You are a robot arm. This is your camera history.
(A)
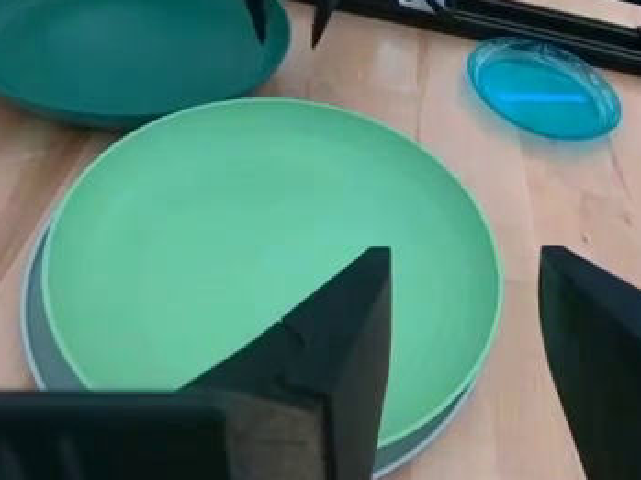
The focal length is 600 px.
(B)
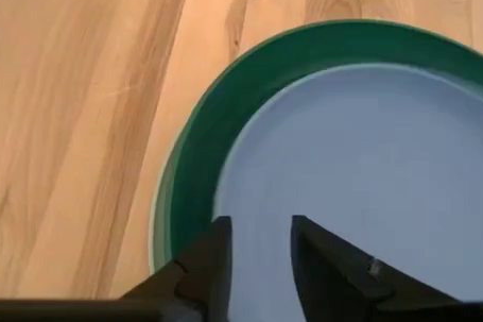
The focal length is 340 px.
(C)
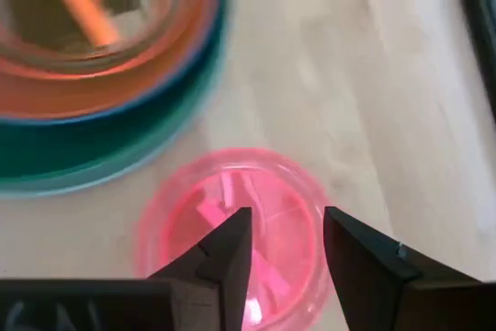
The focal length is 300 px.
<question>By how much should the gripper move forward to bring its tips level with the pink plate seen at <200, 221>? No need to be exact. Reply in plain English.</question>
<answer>I'd say 106 mm.</answer>
